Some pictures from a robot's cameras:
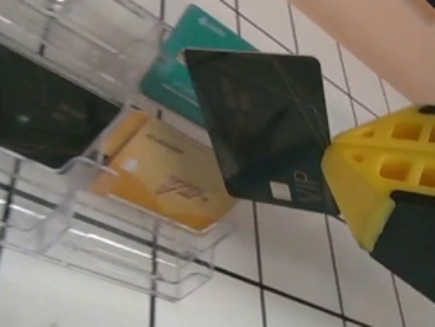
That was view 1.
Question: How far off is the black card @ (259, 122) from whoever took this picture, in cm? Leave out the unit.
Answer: 22.3

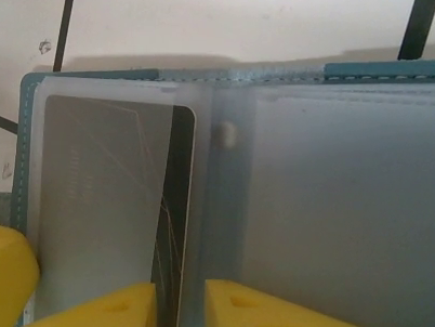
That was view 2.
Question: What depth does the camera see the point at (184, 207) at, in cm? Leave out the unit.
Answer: 9.4

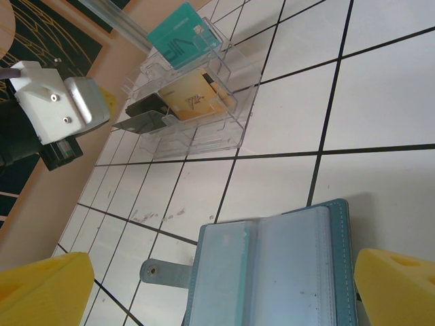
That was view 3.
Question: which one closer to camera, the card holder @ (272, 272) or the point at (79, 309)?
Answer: point at (79, 309)

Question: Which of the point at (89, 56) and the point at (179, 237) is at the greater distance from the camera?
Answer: point at (89, 56)

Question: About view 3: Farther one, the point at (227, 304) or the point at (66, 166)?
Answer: point at (66, 166)

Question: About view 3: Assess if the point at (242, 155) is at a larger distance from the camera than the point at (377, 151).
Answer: Yes

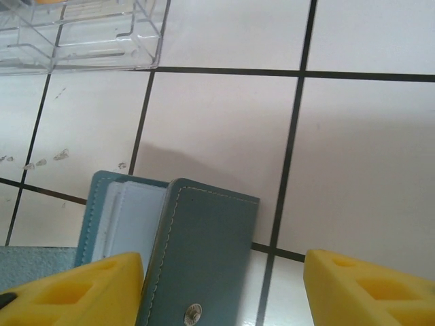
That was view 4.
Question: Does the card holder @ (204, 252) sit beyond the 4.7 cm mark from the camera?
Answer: Yes

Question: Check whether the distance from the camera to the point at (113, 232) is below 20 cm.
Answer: Yes

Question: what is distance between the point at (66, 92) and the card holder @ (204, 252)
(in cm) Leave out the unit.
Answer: 17.8

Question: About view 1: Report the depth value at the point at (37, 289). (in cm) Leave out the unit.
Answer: 29.6

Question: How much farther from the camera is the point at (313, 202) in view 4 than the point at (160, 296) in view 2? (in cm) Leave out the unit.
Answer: 4.3

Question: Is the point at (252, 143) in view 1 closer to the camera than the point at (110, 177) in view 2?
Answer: No

